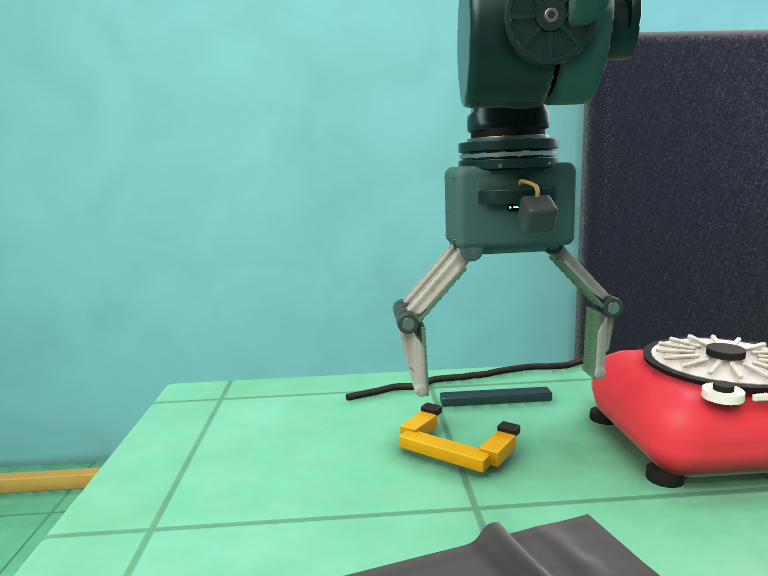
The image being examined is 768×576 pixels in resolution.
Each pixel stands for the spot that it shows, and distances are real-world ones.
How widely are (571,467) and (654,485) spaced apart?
8.0cm

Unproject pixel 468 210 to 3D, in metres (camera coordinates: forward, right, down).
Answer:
(0.507, 0.074, -0.068)

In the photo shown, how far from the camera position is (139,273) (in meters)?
2.107

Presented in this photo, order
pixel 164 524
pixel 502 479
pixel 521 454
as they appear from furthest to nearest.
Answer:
pixel 521 454
pixel 502 479
pixel 164 524

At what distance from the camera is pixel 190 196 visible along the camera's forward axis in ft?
6.760

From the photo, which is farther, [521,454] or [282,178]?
[282,178]

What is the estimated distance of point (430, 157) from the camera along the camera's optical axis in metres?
2.084

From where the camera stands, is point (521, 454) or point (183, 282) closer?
point (521, 454)

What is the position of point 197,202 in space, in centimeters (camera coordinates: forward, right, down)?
(206.6, -66.7, -30.6)

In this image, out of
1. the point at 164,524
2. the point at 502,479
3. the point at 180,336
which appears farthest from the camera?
the point at 180,336

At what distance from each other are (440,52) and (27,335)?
5.948ft

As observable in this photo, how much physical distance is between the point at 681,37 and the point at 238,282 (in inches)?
68.26

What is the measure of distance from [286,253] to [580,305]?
109.5 cm

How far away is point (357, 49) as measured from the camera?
6.535 ft

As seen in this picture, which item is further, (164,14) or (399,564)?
(164,14)

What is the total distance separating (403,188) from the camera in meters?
2.101

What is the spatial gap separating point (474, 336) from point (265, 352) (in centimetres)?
80.5

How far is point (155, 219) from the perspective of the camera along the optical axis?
81.49 inches

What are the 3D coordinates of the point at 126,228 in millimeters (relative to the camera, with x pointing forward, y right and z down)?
(2070, -923, -213)

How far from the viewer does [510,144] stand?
487mm

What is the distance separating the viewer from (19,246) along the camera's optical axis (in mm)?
2060

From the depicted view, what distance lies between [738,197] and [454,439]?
1840 millimetres

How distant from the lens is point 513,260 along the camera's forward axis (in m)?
2.184
